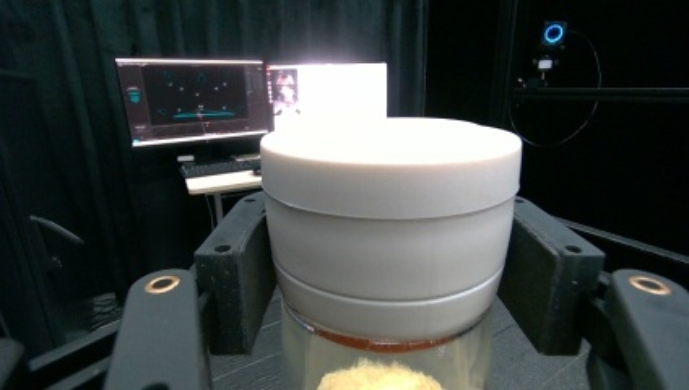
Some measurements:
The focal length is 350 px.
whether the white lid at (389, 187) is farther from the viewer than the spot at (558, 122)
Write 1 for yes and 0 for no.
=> 0
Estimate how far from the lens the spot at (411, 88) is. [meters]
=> 2.084 meters.
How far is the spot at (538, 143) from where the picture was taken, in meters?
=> 1.282 meters.
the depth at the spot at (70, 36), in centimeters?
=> 139.8 centimeters.
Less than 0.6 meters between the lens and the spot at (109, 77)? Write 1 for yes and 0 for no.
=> 0
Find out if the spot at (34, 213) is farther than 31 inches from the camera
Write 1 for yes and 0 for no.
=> 1
